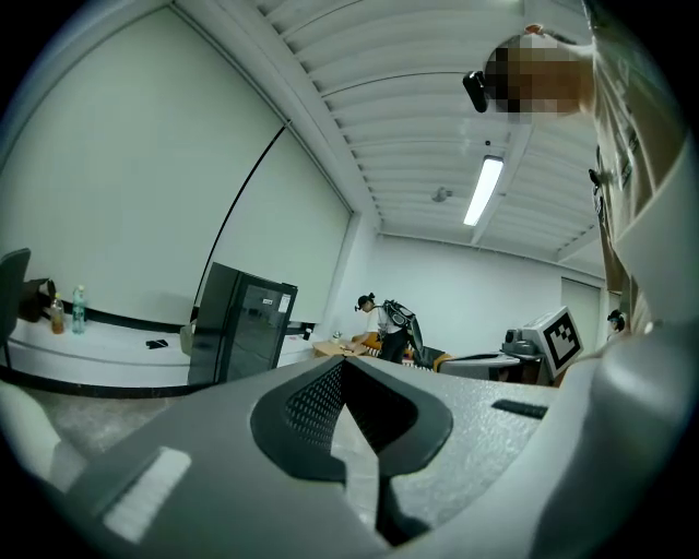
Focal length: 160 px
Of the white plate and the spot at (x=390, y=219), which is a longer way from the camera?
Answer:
not in this picture
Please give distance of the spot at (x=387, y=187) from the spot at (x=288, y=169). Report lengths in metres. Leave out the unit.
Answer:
1.54
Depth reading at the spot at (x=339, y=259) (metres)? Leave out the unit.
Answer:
2.63
